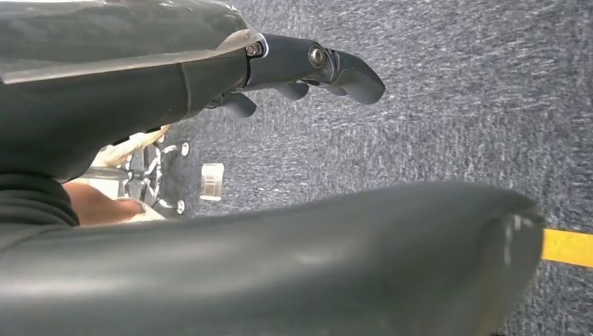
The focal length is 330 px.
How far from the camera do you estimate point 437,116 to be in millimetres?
570

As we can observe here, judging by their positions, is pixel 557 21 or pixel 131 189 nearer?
pixel 557 21

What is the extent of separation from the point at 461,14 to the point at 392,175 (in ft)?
0.998

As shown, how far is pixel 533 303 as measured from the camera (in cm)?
45.0

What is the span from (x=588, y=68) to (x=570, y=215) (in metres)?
0.203

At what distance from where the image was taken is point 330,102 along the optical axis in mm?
722

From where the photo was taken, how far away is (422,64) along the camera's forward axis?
0.600 meters

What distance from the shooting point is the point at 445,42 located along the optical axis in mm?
580

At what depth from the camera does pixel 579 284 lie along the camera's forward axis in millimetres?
425

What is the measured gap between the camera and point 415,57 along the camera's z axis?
0.611m

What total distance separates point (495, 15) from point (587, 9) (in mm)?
112

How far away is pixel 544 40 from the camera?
0.489 metres

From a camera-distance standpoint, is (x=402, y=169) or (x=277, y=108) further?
(x=277, y=108)

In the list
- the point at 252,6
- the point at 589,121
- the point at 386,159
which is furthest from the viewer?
the point at 252,6

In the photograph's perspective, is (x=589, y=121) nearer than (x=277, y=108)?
Yes

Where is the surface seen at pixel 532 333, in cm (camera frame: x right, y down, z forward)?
(32.4, 22.8, 44.6)

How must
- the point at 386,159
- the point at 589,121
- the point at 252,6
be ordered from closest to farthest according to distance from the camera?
1. the point at 589,121
2. the point at 386,159
3. the point at 252,6

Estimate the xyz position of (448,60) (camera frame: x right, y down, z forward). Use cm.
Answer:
(26.5, -18.8, 57.3)

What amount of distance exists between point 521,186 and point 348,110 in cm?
34.0

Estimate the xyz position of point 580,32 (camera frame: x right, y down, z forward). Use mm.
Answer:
(399, -190, 464)

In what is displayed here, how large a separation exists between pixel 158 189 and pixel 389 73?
2.910 feet

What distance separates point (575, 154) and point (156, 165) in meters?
1.154

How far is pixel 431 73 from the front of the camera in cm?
58.7
